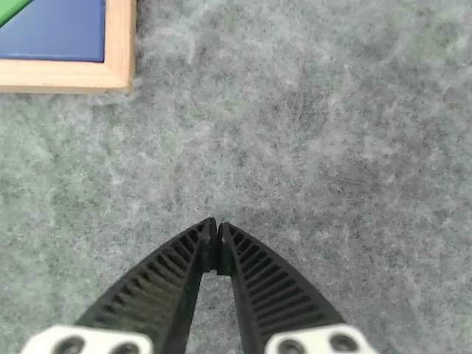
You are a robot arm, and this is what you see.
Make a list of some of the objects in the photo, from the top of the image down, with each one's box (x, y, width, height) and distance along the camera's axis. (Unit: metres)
blue puzzle piece: [0, 0, 105, 62], 0.124 m
wooden puzzle tray: [0, 0, 136, 93], 0.124 m

